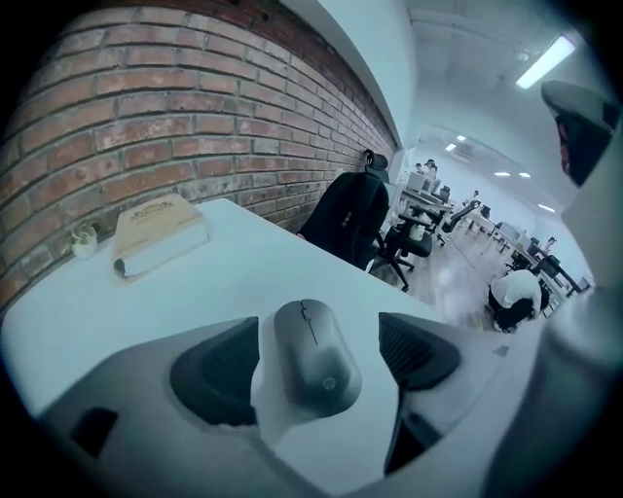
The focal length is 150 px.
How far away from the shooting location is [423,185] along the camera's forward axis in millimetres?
1803

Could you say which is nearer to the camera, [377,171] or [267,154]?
[267,154]

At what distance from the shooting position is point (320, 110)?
1.760 feet

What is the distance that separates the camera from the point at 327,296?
0.18 metres

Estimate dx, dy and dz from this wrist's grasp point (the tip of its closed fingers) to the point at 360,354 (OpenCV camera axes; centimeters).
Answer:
(3.9, 5.6, 1.6)

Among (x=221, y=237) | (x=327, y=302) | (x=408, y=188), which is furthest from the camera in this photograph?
(x=408, y=188)

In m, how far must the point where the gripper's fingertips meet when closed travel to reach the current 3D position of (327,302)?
0.07

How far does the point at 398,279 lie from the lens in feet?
4.38

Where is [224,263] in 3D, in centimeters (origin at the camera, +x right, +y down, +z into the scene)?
(-13.5, 2.5, 20.0)

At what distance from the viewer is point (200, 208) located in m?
0.33

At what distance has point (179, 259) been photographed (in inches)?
7.27

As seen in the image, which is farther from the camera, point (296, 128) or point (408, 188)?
point (408, 188)

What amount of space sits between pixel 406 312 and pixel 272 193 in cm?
58.5

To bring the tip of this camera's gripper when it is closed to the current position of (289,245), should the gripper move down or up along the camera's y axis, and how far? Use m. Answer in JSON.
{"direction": "up", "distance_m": 0.055}

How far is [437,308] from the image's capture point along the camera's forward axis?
1089mm

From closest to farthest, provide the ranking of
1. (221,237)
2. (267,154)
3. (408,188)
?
(221,237), (267,154), (408,188)

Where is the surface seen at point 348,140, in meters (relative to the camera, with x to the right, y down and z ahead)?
(0.222, -0.710, 0.845)

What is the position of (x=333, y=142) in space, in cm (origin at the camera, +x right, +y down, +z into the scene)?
(10.7, -59.7, 73.5)

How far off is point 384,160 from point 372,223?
1.06m

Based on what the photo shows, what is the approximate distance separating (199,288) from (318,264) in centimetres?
17.3

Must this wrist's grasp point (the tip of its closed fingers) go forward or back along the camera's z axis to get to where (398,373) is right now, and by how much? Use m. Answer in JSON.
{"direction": "back", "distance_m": 0.060}

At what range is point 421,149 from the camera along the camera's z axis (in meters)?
4.47

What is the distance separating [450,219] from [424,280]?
5.551 feet

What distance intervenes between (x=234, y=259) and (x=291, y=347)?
162 mm

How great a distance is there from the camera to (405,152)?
223.2 centimetres

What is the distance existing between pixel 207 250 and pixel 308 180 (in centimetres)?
63.3
